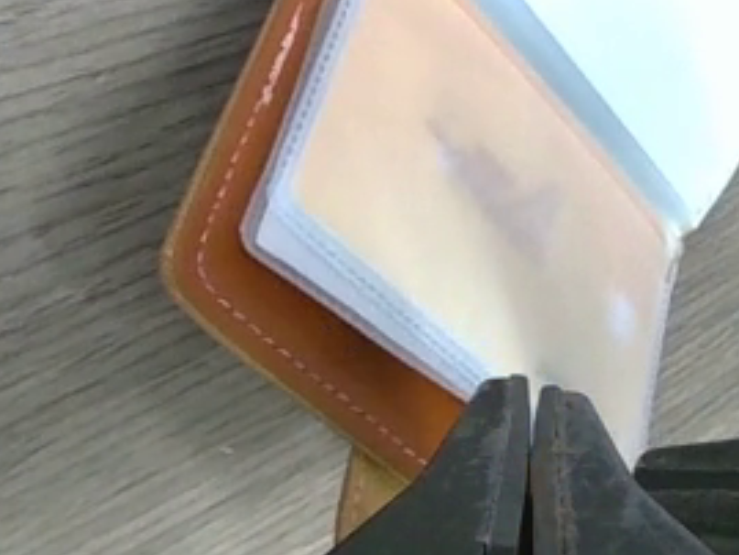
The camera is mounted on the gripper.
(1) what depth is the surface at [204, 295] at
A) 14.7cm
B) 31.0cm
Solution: A) 14.7cm
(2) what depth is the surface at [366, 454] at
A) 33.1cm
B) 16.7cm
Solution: B) 16.7cm
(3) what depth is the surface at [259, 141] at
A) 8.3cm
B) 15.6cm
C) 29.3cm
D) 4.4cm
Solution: B) 15.6cm
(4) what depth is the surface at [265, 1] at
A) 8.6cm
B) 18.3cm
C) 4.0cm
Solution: B) 18.3cm
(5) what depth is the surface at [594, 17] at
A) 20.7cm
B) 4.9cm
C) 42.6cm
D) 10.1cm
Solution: A) 20.7cm
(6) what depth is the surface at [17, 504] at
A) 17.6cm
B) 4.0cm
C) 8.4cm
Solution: A) 17.6cm
